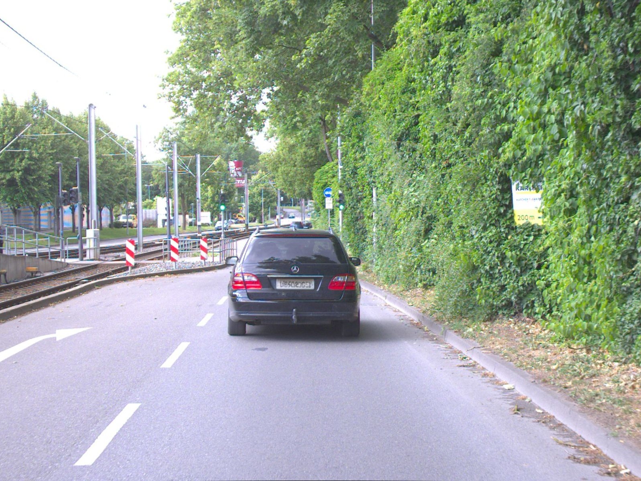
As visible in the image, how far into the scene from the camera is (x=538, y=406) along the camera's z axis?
11.7 m

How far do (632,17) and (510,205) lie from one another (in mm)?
7122

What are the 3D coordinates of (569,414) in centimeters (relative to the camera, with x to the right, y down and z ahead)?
(192, 134, 1062)

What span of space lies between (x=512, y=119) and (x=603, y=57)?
13.2 ft

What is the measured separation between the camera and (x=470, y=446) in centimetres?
971

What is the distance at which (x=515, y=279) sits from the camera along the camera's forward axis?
688 inches

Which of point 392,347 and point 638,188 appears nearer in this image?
point 638,188

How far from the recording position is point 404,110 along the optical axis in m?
26.1

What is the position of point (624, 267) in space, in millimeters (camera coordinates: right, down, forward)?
(2655, 239, 12007)

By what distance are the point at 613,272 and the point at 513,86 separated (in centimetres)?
425

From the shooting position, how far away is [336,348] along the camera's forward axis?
679 inches

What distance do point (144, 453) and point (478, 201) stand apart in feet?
32.7

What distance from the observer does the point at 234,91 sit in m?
50.4

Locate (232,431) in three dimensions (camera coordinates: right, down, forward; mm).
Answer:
(-661, 1420, 10288)

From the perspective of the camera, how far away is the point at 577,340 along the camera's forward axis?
13928 mm

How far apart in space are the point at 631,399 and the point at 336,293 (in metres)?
7.03

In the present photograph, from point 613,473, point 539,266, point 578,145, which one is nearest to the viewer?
point 613,473

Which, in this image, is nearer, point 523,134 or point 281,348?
point 523,134

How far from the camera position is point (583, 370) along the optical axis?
503 inches

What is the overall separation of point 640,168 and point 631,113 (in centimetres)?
45

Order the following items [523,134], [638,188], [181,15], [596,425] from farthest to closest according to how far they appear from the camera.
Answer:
[181,15], [523,134], [638,188], [596,425]

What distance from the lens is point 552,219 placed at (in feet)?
56.6
